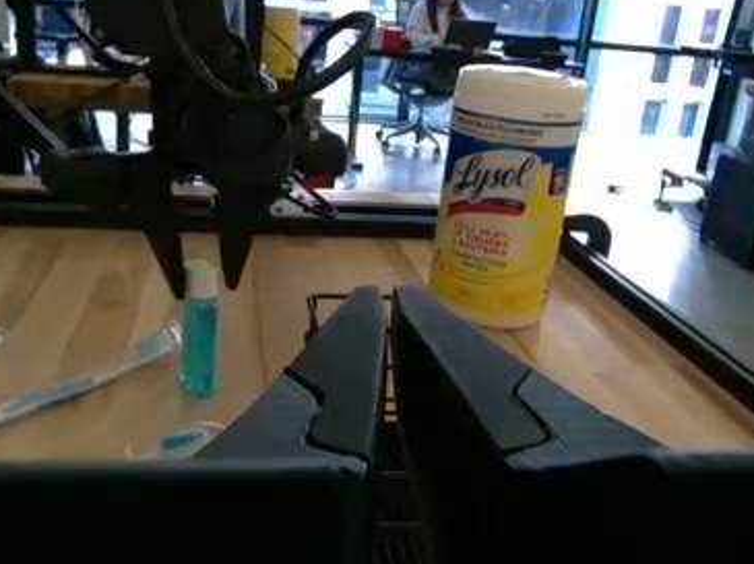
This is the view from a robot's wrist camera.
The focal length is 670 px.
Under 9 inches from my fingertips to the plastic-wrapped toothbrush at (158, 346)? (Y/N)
N
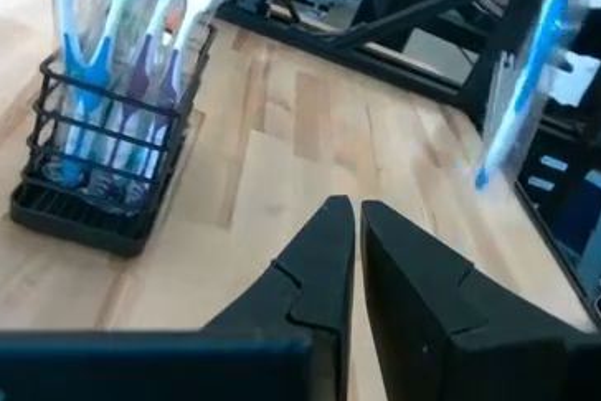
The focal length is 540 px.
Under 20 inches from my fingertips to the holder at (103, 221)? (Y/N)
Y
